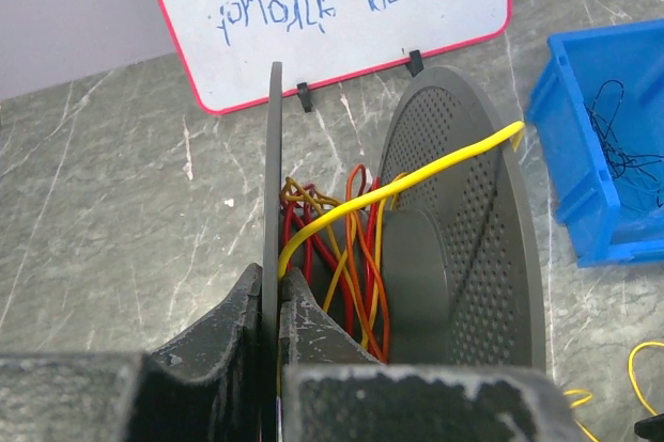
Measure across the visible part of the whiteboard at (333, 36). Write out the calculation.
True size ≈ 41.0 cm
Edge pixels: (173, 36), (493, 36)
Size in pixels = 493 - 173 = 320 px
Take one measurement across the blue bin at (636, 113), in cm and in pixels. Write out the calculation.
True size ≈ 24.9 cm
Edge pixels: (625, 25), (659, 260)
Size in pixels = sqrt((659 - 625)^2 + (260 - 25)^2) = 237 px
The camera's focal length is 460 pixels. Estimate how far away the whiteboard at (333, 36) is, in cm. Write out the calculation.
Distance = focal length * true size / size in pixels = 460 * 41.0 / 320 = 58.9 cm
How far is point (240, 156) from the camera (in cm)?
61.6
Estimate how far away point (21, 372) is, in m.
0.034
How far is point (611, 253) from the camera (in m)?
0.456
